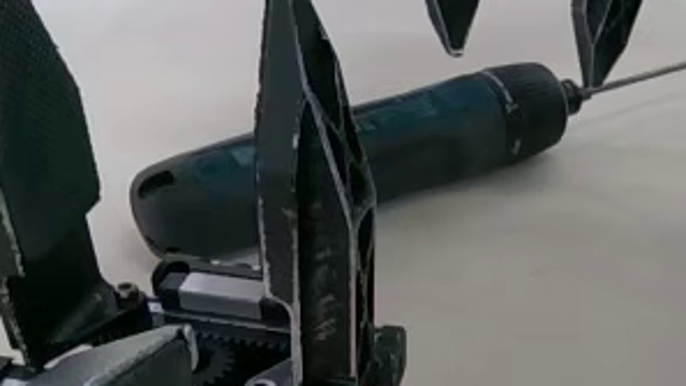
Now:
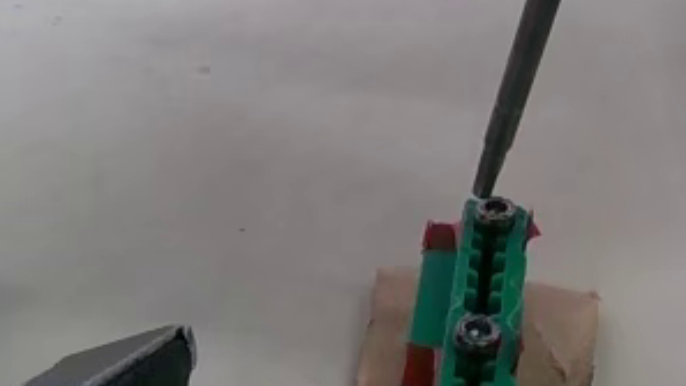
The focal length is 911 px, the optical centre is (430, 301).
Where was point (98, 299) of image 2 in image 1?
out of view
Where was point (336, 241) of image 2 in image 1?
out of view
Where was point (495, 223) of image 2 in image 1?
out of view
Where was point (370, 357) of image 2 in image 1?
out of view
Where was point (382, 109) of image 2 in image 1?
[518, 363]
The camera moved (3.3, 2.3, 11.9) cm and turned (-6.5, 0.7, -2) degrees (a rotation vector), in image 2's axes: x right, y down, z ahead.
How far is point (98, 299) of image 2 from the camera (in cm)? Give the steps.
In image 1: out of view, so can't triangulate
Depth by eye ≈ 13.0 cm
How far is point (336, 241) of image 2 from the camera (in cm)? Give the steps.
In image 1: out of view, so can't triangulate
Depth by eye ≈ 14.1 cm
